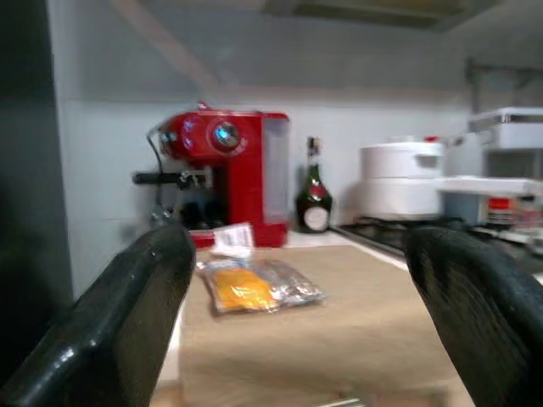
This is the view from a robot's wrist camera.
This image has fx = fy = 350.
Can you tell if the packet at (x=254, y=287) is closer to the camera than point (x=167, y=79)?
(A) Yes (B) No
Answer: A
Is point (x=278, y=214) nearer to the point the photo was taken from than point (x=346, y=60)?
(A) Yes (B) No
Answer: A
camera to the white pot at (x=401, y=181) distance pls
(A) 2869 millimeters (B) 1482 millimeters (C) 766 millimeters
Answer: C
Point (x=182, y=58) or point (x=344, y=323): which one is nearer the camera?
(A) point (x=182, y=58) (B) point (x=344, y=323)
Answer: B
In terms of distance to the camera, which is greater: point (x=63, y=135) or point (x=371, y=375)?
(A) point (x=63, y=135) (B) point (x=371, y=375)
Answer: A
What's the spatial distance between the packet at (x=254, y=287) and the white pot at (x=401, y=181)?
(A) 497 millimeters (B) 889 millimeters
Answer: A
